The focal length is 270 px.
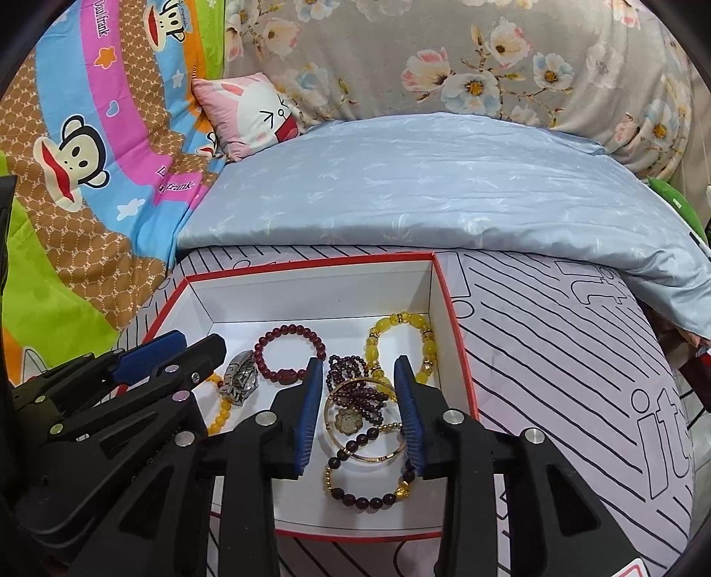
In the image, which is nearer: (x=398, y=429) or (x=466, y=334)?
(x=398, y=429)

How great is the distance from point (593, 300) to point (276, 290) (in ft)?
1.076

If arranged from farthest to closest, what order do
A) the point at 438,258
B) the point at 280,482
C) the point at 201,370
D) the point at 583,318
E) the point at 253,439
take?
1. the point at 438,258
2. the point at 583,318
3. the point at 280,482
4. the point at 201,370
5. the point at 253,439

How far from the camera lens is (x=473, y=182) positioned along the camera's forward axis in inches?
15.12

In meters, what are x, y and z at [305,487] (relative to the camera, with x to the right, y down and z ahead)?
(-0.033, 0.121, 0.145)

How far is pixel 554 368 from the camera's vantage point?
0.581 ft

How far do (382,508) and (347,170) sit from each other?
50.2 cm

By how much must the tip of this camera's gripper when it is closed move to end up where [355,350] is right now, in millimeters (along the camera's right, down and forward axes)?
(-3, 6, 95)

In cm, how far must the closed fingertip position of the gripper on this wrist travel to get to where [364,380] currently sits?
6.3

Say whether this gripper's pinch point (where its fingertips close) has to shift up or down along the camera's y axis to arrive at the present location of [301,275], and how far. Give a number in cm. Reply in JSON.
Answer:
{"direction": "up", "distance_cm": 5.6}

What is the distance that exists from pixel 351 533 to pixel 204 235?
41.9cm

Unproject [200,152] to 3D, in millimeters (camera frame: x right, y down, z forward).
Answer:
(-427, -401, 585)

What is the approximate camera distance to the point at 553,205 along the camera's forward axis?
31.8cm

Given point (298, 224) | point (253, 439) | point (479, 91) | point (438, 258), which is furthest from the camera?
point (479, 91)

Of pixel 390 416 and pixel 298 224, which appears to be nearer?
pixel 390 416

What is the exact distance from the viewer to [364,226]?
1.037 ft

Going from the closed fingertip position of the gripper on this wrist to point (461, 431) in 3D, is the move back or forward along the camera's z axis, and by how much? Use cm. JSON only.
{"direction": "back", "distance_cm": 6.2}

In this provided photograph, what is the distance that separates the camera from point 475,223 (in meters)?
0.288

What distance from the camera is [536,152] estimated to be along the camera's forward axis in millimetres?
541

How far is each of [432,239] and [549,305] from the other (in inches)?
5.94

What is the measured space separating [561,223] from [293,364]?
1.163 ft

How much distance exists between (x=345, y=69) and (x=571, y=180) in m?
0.829

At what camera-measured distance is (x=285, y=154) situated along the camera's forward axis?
25.83 inches

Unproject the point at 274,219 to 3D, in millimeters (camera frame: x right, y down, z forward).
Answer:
(-113, -109, 356)

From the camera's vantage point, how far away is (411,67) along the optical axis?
694mm

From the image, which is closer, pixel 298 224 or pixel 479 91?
pixel 298 224

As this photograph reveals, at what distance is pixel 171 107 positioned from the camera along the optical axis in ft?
1.612
